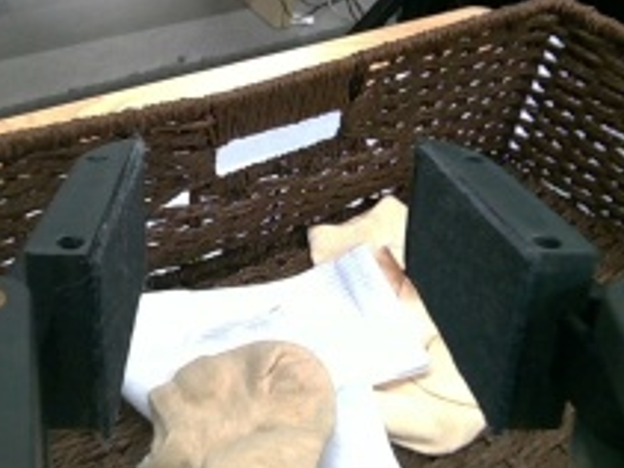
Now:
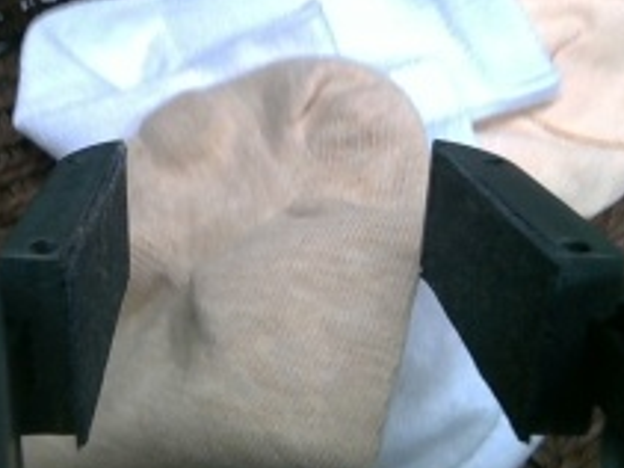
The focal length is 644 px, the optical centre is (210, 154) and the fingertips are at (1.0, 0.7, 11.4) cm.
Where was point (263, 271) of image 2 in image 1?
[241, 456]
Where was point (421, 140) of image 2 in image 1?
[331, 392]
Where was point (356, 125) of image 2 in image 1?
[296, 382]
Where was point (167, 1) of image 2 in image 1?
[191, 295]
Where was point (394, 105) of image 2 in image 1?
[317, 371]
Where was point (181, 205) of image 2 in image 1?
[198, 423]
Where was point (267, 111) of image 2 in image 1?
[248, 370]
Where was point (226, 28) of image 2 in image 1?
[226, 317]
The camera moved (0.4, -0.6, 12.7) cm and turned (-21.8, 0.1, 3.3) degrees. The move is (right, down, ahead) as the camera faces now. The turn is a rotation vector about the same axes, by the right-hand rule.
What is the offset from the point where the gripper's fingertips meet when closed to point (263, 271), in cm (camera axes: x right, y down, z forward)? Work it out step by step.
Same point in image 1: (241, 456)
Lens distortion: small
Corrected for the turn = (241, 456) rotated by (21.8, -0.1, -3.3) degrees = (246, 190)
Shift in y = 190 - 271 = -81 px
Pixels from centre = 190 - 154 = 36 px
Depth = (focal length · move down - pixels from centre · move ahead) / shift = (644 · (-0.6) - 36 · 12.7) / (-81) = (-386.4 - 457.2) / (-81) = -843.6 / (-81) = 10.4 cm
Right of the camera = (x - centre x) · depth / focal length = (263 - 210) · 10.4 / 644 = 0.9 cm
Down from the camera = (y - centre y) · depth / focal length = (271 - 154) · 10.4 / 644 = 1.9 cm
From the fingertips = (right, down, depth) - fingertips = (0.9, 1.9, 10.4) - (1.0, 0.7, 11.4) = (-0.1, 1.2, -1.0) cm
Is that point where the fingertips would close? yes
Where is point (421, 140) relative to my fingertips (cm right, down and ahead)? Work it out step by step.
Same point in image 1: (331, 392)
Lens distortion: small
Corrected for the turn = (331, 392) rotated by (21.8, -0.1, -3.3) degrees = (328, 130)
Shift in x = 328 - 421 = -93 px
Pixels from centre = 328 - 210 = 118 px
Depth = (focal length · move right - pixels from centre · move ahead) / shift = (644 · 0.4 - 118 · 12.7) / (-93) = (257.6 - 1498.6) / (-93) = -1241 / (-93) = 13.3 cm
Right of the camera = (x - centre x) · depth / focal length = (421 - 210) · 13.3 / 644 = 4.4 cm
Down from the camera = (y - centre y) · depth / focal length = (140 - 154) · 13.3 / 644 = -0.3 cm
From the fingertips = (right, down, depth) - fingertips = (4.4, -0.3, 13.3) - (1.0, 0.7, 11.4) = (3.4, -1.0, 1.9) cm
Is that point where the fingertips would close? no
